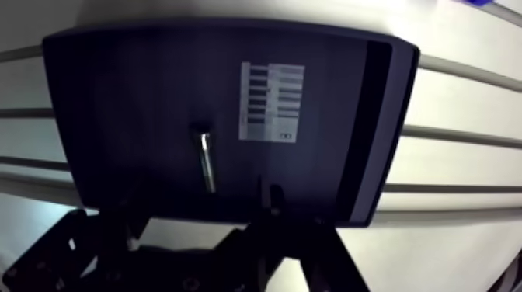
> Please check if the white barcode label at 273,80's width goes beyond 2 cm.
Yes.
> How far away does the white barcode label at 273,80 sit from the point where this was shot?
Around 17 cm.
